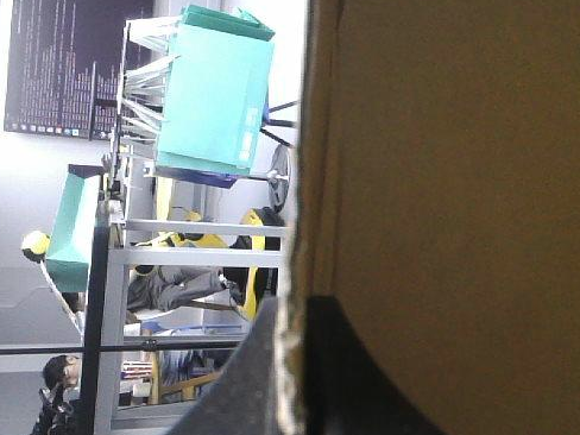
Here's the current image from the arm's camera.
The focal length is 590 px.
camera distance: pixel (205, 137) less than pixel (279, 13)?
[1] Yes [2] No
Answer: [1]
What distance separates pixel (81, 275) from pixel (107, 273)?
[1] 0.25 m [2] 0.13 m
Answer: [2]
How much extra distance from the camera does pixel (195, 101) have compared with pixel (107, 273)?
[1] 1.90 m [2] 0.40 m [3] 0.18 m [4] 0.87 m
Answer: [3]
